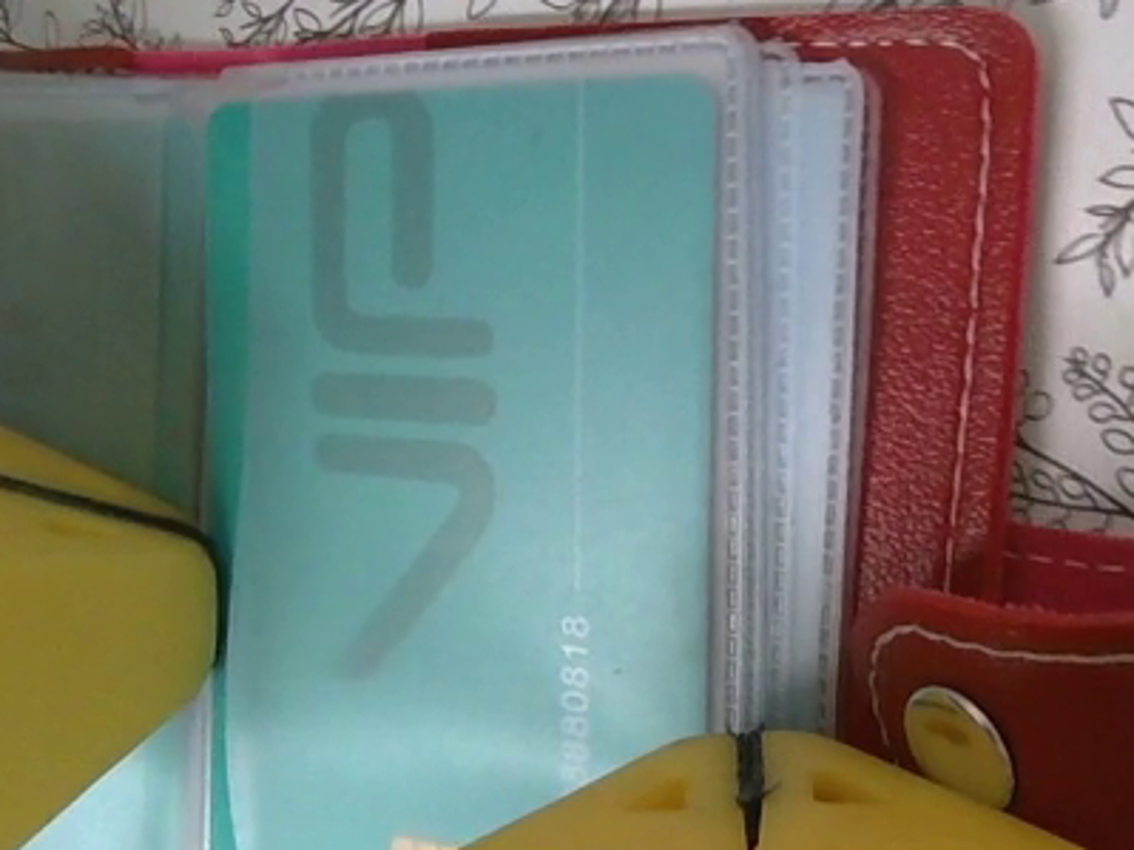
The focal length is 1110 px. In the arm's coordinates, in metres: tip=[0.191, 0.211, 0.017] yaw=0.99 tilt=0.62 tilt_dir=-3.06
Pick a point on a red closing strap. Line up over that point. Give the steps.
Red closing strap: pixel (1115, 660)
Going straight down, the gripper lands at: (779, 767)
Offset right in the image ≈ 0.031 m
Offset up in the image ≈ 0.015 m
Image right, in the arm's axes = (cos(yaw), sin(yaw)) = (cos(0.99), sin(0.99)) = (0.549, 0.836)
Image up, in the arm's axes = (-sin(yaw), cos(yaw)) = (-0.836, 0.549)
Move = offset right · image right + offset up · image up = 0.031 · (0.549, 0.836) + 0.015 · (-0.836, 0.549) = (0.004, 0.034) m
New position = tip + move = (0.191, 0.211) + (0.004, 0.034) = (0.195, 0.245) m
Distance to move = √(0.004² + 0.034²) = 0.034 m
Lined up to begin with (within 0.02 m)? 0.034 ≥ 0.02, so no
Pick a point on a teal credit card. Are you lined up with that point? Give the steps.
Teal credit card: pixel (464, 277)
Going straight down, the gripper lands at: (779, 767)
Offset right in the image ≈ -0.025 m
Offset up in the image ≈ 0.044 m
Image right, in the arm's axes = (cos(yaw), sin(yaw)) = (cos(0.99), sin(0.99)) = (0.549, 0.836)
Image up, in the arm's axes = (-sin(yaw), cos(yaw)) = (-0.836, 0.549)
Move = offset right · image right + offset up · image up = -0.025 · (0.549, 0.836) + 0.044 · (-0.836, 0.549) = (-0.051, 0.003) m
New position = tip + move = (0.191, 0.211) + (-0.051, 0.003) = (0.140, 0.214) m
Distance to move = √((-0.051)² + 0.003²) = 0.051 m
Lined up (within 0.02 m)? 0.051 ≥ 0.02, so no
